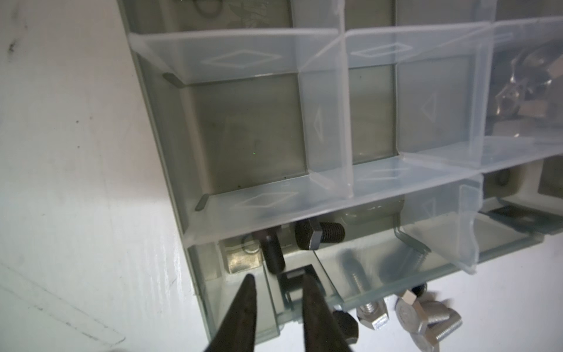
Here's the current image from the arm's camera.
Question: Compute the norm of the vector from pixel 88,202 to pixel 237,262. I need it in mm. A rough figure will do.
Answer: 97 mm

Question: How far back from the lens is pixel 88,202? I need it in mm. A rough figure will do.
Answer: 116 mm

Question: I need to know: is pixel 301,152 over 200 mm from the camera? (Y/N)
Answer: N

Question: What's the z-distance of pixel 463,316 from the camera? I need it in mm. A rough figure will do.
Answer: 212 mm

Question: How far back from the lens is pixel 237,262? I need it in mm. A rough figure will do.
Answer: 141 mm

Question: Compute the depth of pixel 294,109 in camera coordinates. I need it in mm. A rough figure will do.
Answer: 128 mm

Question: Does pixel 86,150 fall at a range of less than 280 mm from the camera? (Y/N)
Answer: Y

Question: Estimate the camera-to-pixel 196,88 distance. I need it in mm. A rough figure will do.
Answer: 113 mm

